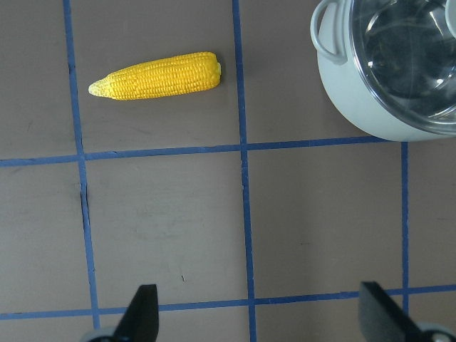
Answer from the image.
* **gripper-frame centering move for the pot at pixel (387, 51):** right 0.194 meters and up 0.186 meters
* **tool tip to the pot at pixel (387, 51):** 0.397 meters
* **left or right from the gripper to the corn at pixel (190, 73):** left
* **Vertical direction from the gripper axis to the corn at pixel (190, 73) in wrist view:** up
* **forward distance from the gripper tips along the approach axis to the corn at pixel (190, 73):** 0.292 meters
